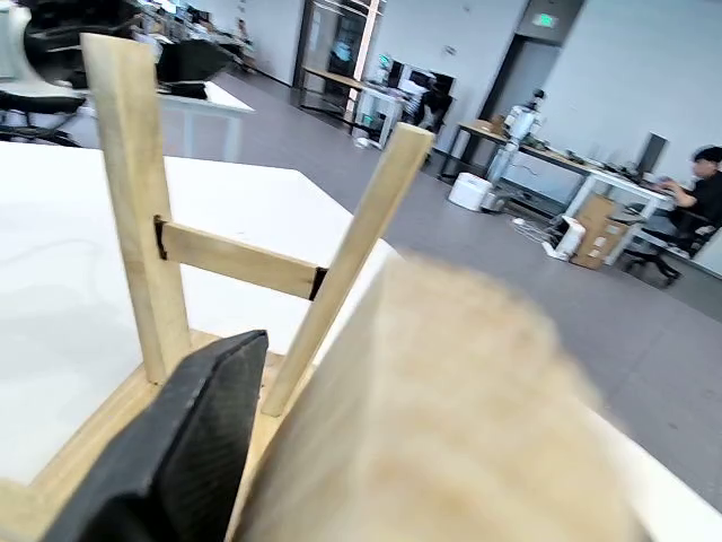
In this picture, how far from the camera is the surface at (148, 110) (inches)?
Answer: 6.4in
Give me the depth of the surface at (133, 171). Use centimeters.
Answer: 16.5cm
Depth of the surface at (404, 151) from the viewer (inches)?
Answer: 5.7in
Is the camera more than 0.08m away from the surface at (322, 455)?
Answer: no
